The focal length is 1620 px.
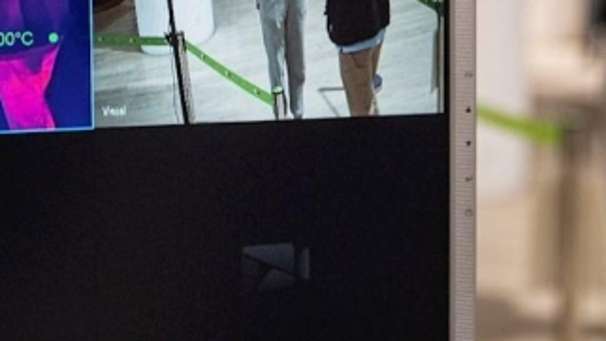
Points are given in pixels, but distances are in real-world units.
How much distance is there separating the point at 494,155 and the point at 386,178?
25.5 ft

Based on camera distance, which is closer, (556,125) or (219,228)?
(219,228)

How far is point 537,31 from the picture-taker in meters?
19.5

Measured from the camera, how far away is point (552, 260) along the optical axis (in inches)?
174

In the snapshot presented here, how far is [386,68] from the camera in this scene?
1.43 metres

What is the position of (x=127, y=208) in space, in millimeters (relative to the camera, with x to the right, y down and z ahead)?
(-149, 32, 1378)

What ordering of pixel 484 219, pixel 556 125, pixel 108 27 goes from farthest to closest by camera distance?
pixel 484 219 → pixel 556 125 → pixel 108 27

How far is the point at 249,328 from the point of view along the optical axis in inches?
55.8

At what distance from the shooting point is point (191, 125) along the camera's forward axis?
1383 millimetres

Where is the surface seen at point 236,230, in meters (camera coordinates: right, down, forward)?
(-0.06, 0.05, 1.40)

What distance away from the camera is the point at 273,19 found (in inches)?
55.2

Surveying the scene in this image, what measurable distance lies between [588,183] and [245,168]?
3.17 meters

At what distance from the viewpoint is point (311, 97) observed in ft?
4.64

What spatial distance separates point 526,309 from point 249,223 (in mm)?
5315

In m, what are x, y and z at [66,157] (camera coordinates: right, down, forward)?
(-0.20, -0.01, 1.36)

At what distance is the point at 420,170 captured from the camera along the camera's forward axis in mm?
1453

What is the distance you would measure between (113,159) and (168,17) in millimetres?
128

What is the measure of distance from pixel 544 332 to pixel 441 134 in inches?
192

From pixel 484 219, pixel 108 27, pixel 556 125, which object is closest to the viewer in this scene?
pixel 108 27

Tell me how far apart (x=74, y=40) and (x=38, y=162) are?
106 mm

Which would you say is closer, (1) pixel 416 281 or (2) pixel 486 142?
(1) pixel 416 281

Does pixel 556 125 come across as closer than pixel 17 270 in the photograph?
No

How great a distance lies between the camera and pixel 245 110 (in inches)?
55.0
